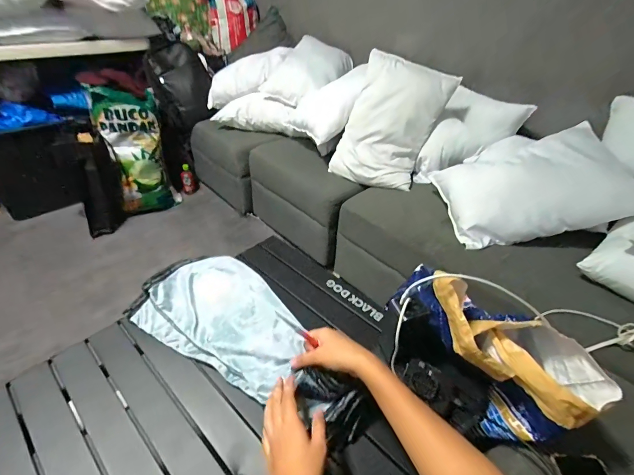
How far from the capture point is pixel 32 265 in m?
1.356

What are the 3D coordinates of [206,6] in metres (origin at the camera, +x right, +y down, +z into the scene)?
(-0.623, -1.305, 1.811)

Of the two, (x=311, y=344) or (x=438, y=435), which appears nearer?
(x=438, y=435)

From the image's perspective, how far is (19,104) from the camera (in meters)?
1.408

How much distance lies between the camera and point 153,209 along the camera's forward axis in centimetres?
165.7

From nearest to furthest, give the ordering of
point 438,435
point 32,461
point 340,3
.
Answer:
point 438,435 → point 32,461 → point 340,3

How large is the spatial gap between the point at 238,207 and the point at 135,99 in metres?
0.660

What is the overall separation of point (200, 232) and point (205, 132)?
1.632 ft

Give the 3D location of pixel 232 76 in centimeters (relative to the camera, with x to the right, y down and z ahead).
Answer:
(-42.1, -80.0, 158.8)

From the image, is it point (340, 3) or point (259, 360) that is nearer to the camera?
point (259, 360)

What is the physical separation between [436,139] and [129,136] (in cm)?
132.7

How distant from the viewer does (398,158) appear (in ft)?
3.905

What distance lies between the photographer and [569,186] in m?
1.020

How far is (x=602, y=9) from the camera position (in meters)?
0.863

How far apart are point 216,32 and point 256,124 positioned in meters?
0.794

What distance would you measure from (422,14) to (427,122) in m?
0.630

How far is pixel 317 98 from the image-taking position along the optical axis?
142.9 centimetres

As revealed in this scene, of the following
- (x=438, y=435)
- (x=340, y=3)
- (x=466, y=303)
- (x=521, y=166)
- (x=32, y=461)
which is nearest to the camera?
(x=438, y=435)

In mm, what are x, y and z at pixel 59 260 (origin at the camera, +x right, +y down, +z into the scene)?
(-1121, 99, 1395)

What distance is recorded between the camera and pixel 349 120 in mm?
1223

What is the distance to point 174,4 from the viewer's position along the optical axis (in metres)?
1.672

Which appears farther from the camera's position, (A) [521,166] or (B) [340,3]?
(B) [340,3]

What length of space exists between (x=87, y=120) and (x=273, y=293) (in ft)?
4.816
